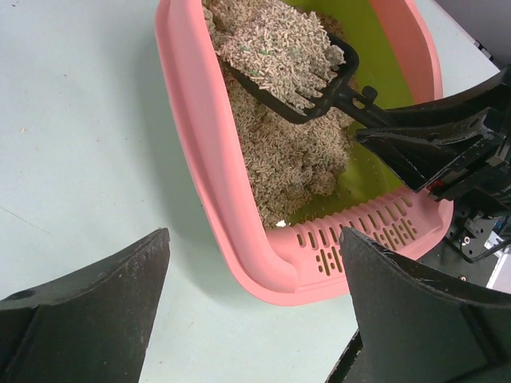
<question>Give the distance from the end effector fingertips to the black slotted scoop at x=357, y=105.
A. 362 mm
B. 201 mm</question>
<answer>B</answer>
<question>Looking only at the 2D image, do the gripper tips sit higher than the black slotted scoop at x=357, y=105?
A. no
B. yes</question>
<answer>A</answer>
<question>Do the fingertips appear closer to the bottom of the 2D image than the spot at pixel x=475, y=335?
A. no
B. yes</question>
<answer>A</answer>
